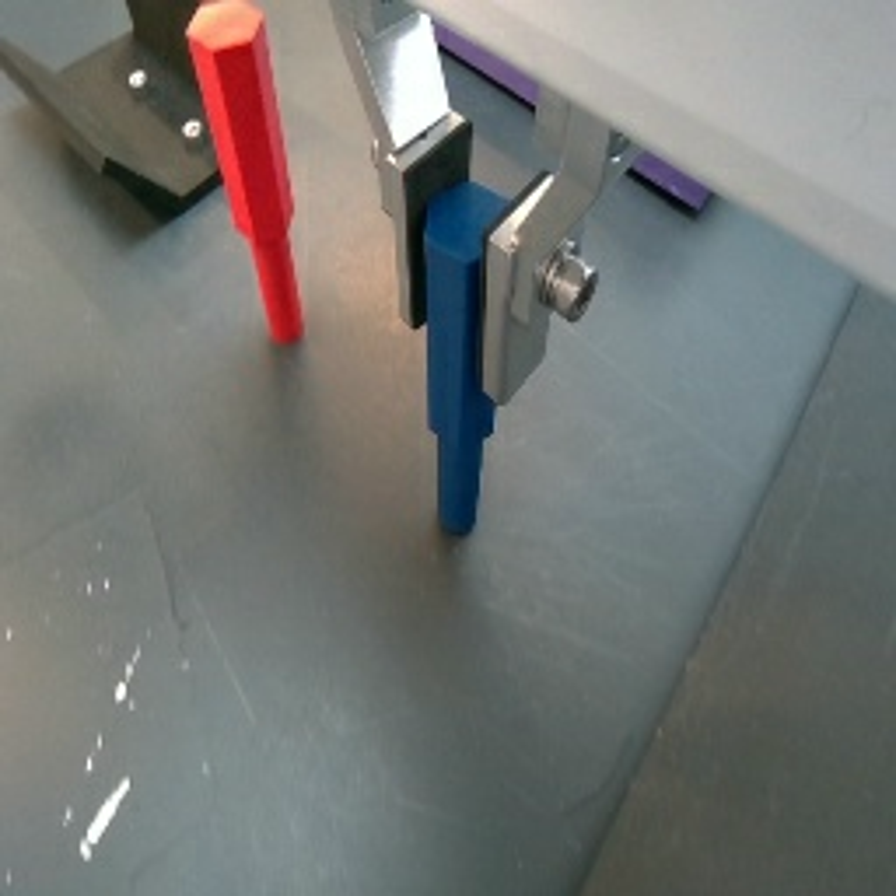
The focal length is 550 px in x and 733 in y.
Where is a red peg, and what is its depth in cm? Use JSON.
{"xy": [250, 180], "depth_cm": 18.3}
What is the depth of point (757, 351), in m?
0.25
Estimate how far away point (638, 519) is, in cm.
21.1
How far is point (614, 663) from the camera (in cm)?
18.8
